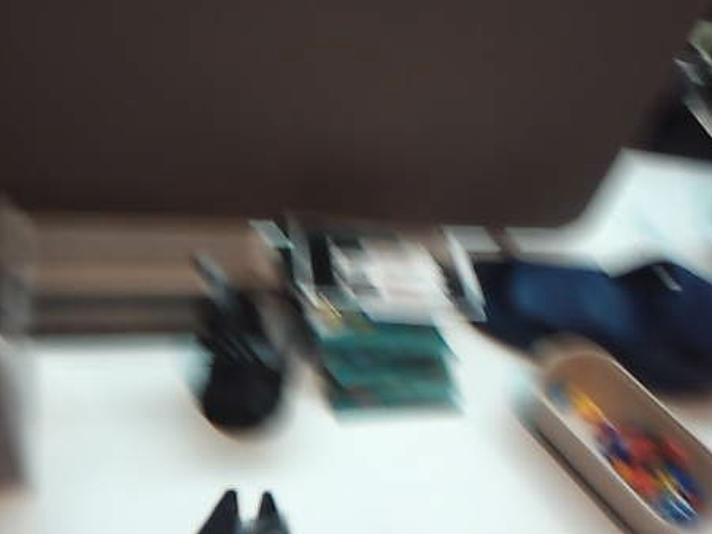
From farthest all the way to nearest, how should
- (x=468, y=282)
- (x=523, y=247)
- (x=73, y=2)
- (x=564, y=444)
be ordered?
(x=523, y=247) > (x=468, y=282) > (x=564, y=444) > (x=73, y=2)

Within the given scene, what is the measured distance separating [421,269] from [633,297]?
222mm

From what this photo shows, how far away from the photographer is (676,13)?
0.683 m

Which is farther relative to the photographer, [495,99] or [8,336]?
[495,99]

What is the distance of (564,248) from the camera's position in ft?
3.072

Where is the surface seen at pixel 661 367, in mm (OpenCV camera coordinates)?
(308, 101, 757)

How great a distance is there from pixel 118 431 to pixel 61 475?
0.057 m

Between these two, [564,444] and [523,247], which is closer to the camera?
[564,444]

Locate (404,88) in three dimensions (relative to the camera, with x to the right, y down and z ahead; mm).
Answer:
(45, -168, 672)

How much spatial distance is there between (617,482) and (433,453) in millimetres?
155

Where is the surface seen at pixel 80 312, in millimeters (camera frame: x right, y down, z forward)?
(-264, 43, 682)

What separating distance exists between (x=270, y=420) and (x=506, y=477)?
21.7cm

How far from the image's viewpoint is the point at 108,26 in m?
0.563

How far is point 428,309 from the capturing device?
699 millimetres

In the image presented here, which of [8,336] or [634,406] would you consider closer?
[8,336]

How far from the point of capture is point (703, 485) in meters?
0.678

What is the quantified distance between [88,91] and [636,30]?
505mm

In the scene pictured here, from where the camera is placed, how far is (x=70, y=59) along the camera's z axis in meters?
0.576

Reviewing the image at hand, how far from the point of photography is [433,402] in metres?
0.707

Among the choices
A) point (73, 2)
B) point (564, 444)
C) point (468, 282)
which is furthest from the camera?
point (468, 282)

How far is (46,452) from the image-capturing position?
57.8cm

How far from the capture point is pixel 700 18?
2.275 ft

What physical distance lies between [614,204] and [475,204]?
1.074 feet
